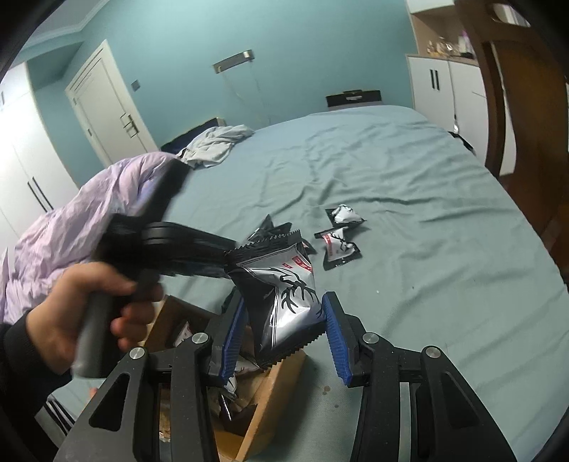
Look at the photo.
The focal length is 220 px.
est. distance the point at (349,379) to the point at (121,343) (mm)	168
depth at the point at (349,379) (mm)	64
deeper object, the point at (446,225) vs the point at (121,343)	point at (446,225)
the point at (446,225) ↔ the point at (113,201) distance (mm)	946
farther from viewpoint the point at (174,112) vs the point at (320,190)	point at (174,112)
